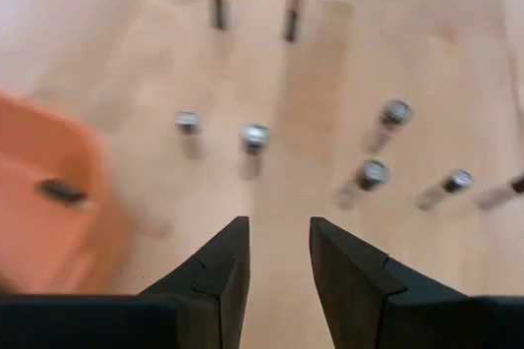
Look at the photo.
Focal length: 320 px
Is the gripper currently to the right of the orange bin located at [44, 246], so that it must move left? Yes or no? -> yes
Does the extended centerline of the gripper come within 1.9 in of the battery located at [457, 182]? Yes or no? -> no
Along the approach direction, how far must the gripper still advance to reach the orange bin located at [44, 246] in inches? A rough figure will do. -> 3
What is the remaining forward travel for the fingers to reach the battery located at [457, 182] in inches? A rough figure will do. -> 3
